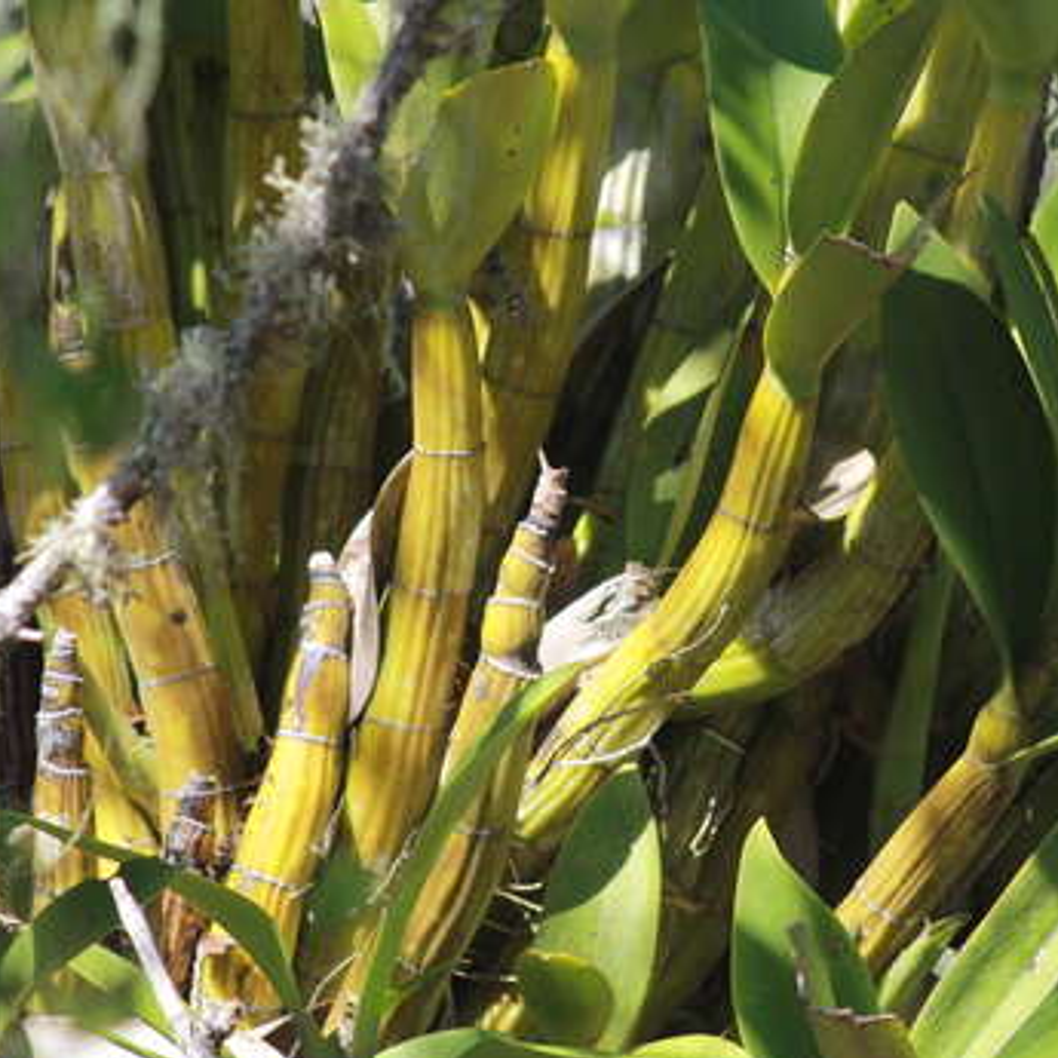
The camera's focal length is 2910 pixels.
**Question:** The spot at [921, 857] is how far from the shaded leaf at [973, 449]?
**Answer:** Around 14.5 cm

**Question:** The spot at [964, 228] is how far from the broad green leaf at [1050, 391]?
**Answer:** Around 7.8 cm

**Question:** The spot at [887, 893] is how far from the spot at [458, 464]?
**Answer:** Around 21.4 cm

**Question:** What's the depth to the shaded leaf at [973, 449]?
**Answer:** Around 98.2 cm

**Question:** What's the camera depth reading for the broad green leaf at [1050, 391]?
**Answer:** Around 96.1 cm

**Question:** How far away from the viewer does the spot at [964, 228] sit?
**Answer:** Around 100.7 cm

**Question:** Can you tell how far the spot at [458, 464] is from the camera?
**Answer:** Around 98.4 cm

